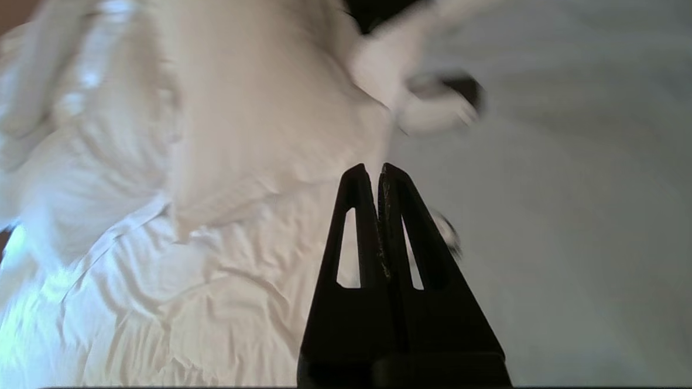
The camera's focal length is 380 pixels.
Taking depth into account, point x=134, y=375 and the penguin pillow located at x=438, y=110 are 0.813 metres apart.
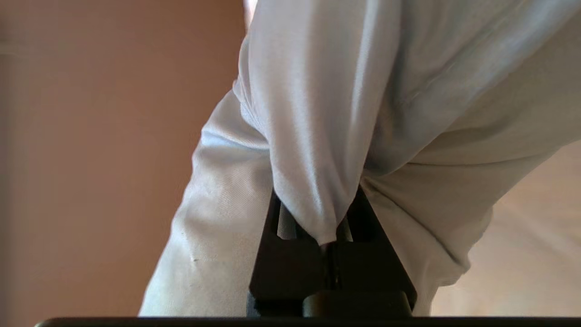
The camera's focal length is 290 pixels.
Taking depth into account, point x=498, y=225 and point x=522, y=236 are 0.023 metres apart.
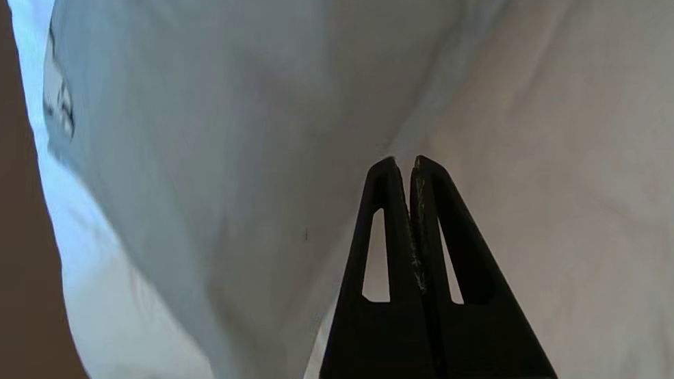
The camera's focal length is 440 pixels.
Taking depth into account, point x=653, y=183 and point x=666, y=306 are 0.074 metres apart.
